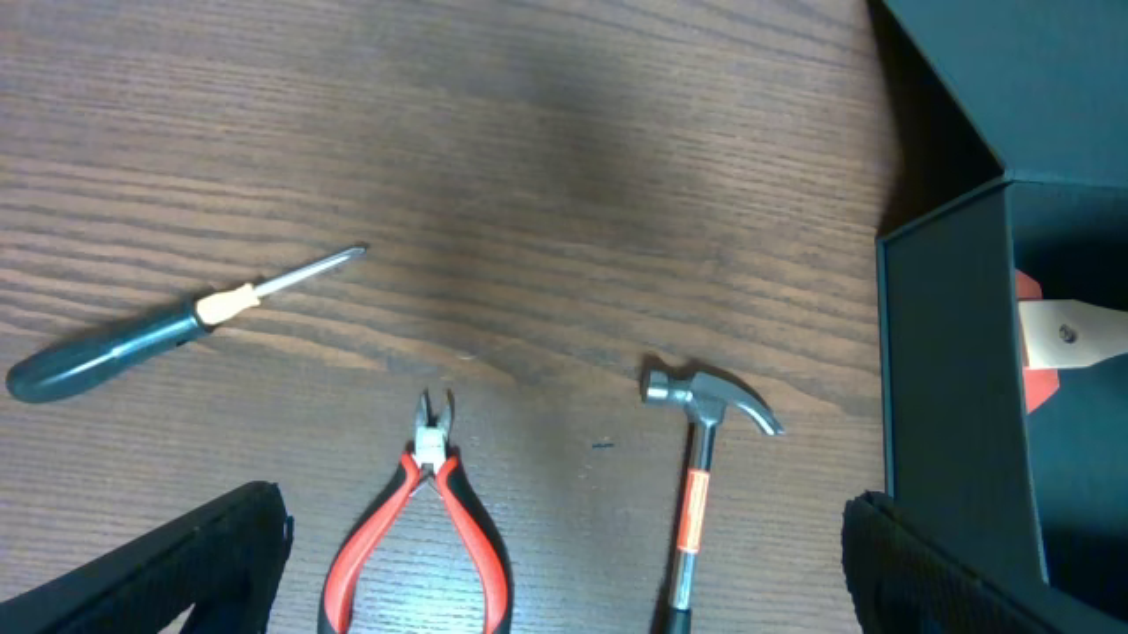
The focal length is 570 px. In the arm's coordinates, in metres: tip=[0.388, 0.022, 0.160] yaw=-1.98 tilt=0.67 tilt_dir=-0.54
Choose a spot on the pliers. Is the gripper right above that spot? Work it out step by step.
Pliers: at (429, 460)
Spot straight below the gripper: (525, 468)
Error right in the picture ≈ -0.043 m
Error up in the picture ≈ 0.003 m
Picture right, in the arm's axes = (cos(yaw), sin(yaw)) = (cos(-1.98), sin(-1.98)) = (-0.398, -0.917)
Picture up, in the arm's axes = (-sin(yaw), cos(yaw)) = (0.917, -0.398)
Move = error right * picture right + error up * picture up = -0.043 * (-0.398, -0.917) + 0.003 * (0.917, -0.398) = (0.020, 0.038) m
Goal = tip + move = (0.388, 0.022) + (0.020, 0.038) = (0.408, 0.060) m
Distance to move = sqrt(0.020^2 + 0.038^2) = 0.043 m
Lined up (within 0.02 m)? 0.043 >= 0.02, so no
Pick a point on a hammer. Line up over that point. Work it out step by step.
Hammer: at (707, 393)
Spot straight below the gripper: (525, 468)
Error right in the picture ≈ 0.082 m
Error up in the picture ≈ 0.034 m
Picture right, in the arm's axes = (cos(yaw), sin(yaw)) = (cos(-1.98), sin(-1.98)) = (-0.398, -0.917)
Picture up, in the arm's axes = (-sin(yaw), cos(yaw)) = (0.917, -0.398)
Move = error right * picture right + error up * picture up = 0.082 * (-0.398, -0.917) + 0.034 * (0.917, -0.398) = (-0.001, -0.089) m
Goal = tip + move = (0.388, 0.022) + (-0.001, -0.089) = (0.387, -0.067) m
Distance to move = sqrt((-0.001)^2 + (-0.089)^2) = 0.089 m
Already lined up (within 0.02 m)? 0.089 >= 0.02, so no
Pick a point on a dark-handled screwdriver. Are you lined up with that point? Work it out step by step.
Dark-handled screwdriver: at (67, 368)
Spot straight below the gripper: (525, 468)
Error right in the picture ≈ -0.189 m
Error up in the picture ≈ 0.039 m
Picture right, in the arm's axes = (cos(yaw), sin(yaw)) = (cos(-1.98), sin(-1.98)) = (-0.398, -0.917)
Picture up, in the arm's axes = (-sin(yaw), cos(yaw)) = (0.917, -0.398)
Move = error right * picture right + error up * picture up = -0.189 * (-0.398, -0.917) + 0.039 * (0.917, -0.398) = (0.111, 0.158) m
Goal = tip + move = (0.388, 0.022) + (0.111, 0.158) = (0.499, 0.180) m
Distance to move = sqrt(0.111^2 + 0.158^2) = 0.193 m
Lined up (within 0.02 m)? 0.193 >= 0.02, so no
